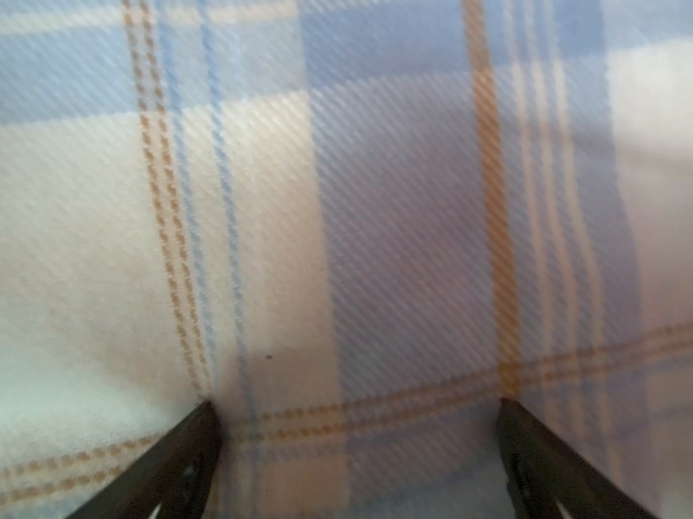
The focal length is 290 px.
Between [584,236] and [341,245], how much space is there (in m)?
0.079

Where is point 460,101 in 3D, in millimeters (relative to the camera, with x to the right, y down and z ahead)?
(35, -46, 89)

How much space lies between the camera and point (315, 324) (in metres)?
0.088

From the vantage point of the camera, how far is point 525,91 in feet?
0.296

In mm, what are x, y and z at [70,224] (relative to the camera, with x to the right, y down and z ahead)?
(-75, -9, 81)

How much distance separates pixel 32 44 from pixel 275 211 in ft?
0.243

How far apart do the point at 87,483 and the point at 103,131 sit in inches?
3.61

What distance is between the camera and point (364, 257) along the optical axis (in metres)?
0.088

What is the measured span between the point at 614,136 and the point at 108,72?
15.3 centimetres

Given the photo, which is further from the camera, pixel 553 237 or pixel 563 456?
pixel 553 237

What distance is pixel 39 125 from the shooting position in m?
0.079

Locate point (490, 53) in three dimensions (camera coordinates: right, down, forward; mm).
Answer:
(45, -59, 88)

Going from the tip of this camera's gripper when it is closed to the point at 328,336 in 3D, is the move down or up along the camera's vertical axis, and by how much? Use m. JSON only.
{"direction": "up", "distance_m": 0.028}

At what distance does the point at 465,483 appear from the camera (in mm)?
93

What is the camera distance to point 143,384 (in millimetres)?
85

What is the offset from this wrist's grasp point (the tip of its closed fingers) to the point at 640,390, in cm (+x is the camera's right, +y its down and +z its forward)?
(9.6, -0.8, 0.0)

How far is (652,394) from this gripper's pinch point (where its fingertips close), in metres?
0.101

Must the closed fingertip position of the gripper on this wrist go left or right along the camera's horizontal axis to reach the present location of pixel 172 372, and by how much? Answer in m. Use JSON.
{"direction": "left", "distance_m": 0.053}

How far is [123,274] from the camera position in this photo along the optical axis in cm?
8.3

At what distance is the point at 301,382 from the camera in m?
0.088

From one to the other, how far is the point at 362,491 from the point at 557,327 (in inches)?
3.08

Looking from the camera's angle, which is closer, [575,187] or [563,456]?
[563,456]

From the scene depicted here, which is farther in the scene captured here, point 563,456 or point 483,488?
point 483,488

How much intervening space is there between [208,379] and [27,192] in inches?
2.64

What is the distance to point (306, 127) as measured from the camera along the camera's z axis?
86mm
